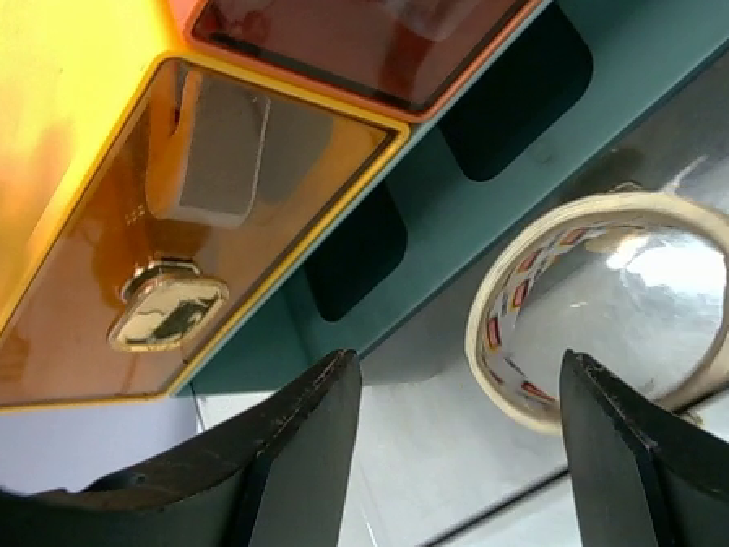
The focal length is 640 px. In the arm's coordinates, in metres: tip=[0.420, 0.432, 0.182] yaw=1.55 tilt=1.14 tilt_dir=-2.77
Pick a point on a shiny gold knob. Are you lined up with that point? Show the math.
Shiny gold knob: at (163, 309)
Where the gripper would land, going straight down: (701, 364)
Offset right in the picture ≈ -0.096 m
Offset up in the picture ≈ 0.018 m
Picture right, in the arm's axes = (cos(yaw), sin(yaw)) = (cos(1.55), sin(1.55)) = (0.021, 1.000)
Picture up, in the arm's axes = (-sin(yaw), cos(yaw)) = (-1.000, 0.021)
Move = offset right × picture right + offset up × picture up = -0.096 × (0.021, 1.000) + 0.018 × (-1.000, 0.021) = (-0.020, -0.096) m
New position = tip + move = (0.420, 0.432) + (-0.020, -0.096) = (0.400, 0.336) m
Distance to move = √((-0.020)² + (-0.096)²) = 0.098 m
Lined up (within 0.02 m)? 0.098 ≥ 0.02, so no
